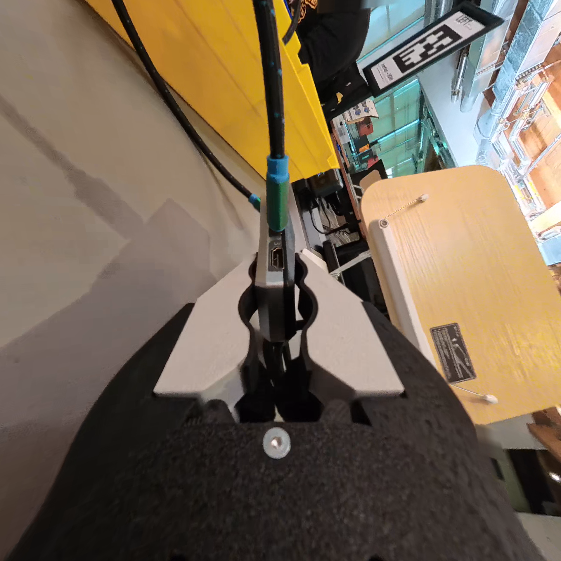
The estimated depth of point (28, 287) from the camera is 9.3 cm.
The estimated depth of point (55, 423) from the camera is 8.9 cm.
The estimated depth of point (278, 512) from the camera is 4.1 cm.
